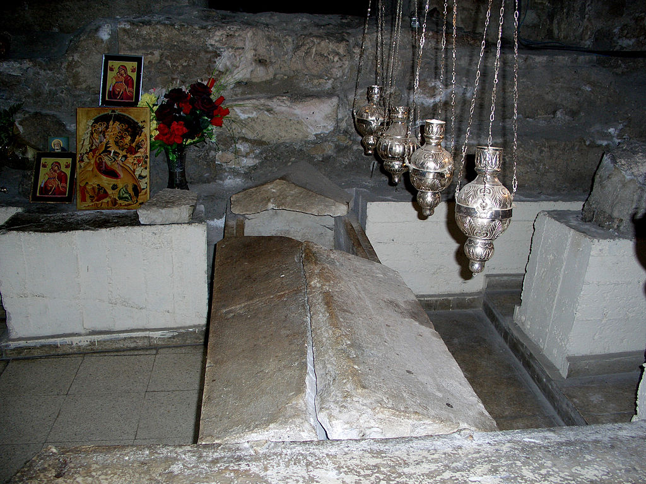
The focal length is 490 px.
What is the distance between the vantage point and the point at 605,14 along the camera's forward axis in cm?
446

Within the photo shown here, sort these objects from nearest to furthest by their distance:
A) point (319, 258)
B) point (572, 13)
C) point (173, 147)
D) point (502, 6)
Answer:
point (502, 6), point (319, 258), point (173, 147), point (572, 13)

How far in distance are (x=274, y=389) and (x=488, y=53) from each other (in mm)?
3536

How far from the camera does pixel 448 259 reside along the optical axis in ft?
12.4

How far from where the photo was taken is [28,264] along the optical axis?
294cm

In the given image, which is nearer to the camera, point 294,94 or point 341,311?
point 341,311

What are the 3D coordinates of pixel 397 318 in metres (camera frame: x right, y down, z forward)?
(0.32, 0.33, 2.08)

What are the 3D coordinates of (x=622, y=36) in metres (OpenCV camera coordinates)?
(2.70, -1.85, 4.39)

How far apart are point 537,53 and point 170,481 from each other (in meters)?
4.29

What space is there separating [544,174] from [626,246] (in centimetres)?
138

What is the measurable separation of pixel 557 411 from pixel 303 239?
2.02 m

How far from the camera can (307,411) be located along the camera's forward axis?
1.54m

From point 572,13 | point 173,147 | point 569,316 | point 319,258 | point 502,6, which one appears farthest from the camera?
point 572,13

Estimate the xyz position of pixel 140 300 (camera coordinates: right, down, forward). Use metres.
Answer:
(-1.18, 0.38, 3.17)

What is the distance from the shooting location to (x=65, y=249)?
295cm

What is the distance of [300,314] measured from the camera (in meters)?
2.03

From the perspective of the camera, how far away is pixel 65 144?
3514 millimetres

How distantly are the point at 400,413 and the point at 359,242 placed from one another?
1682mm

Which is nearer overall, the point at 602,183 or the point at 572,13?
the point at 602,183

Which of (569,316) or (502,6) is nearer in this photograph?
(502,6)

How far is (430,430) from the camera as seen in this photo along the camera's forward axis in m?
1.52

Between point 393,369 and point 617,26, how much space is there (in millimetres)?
4346

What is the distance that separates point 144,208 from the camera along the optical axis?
3033 millimetres
